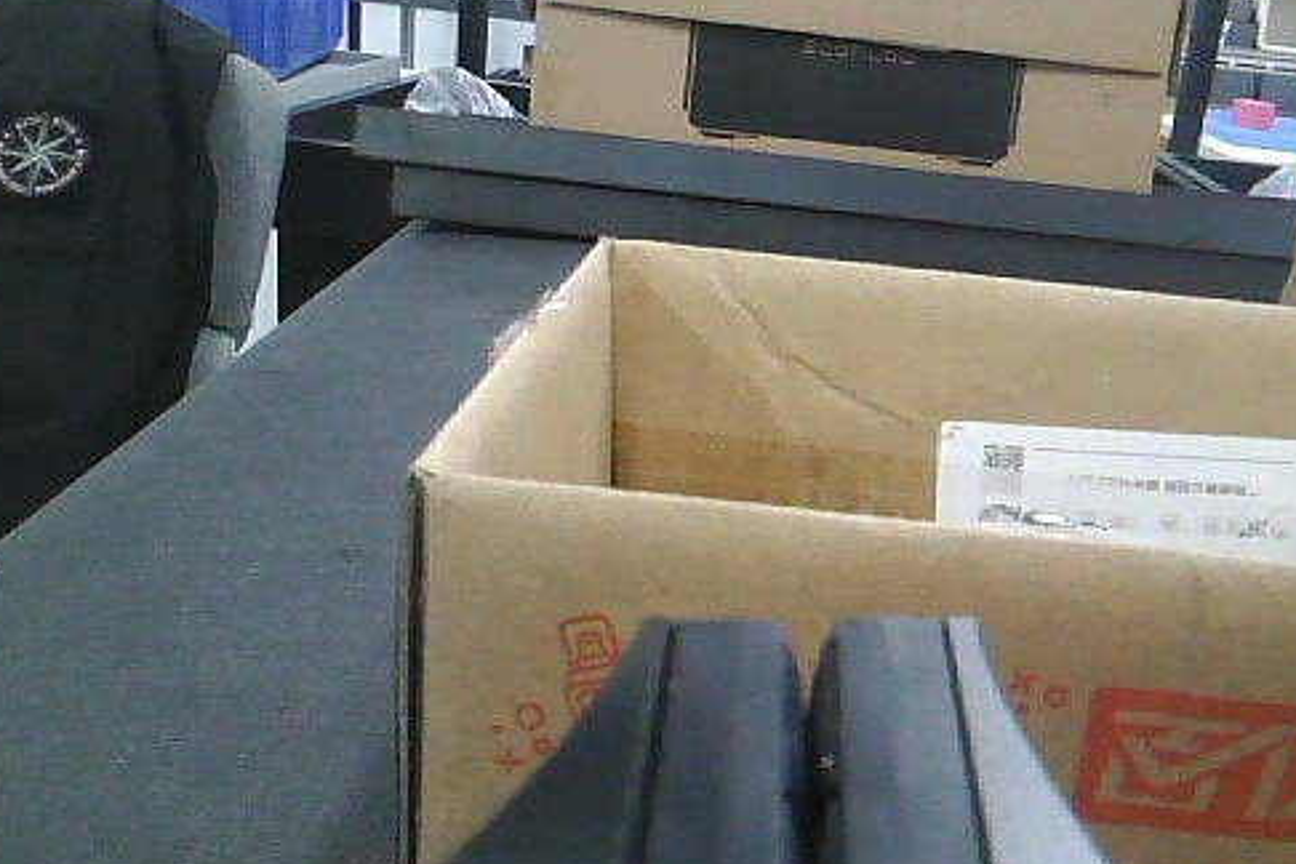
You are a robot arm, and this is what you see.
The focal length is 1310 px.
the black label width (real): 7.4 cm
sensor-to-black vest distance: 107.9 cm
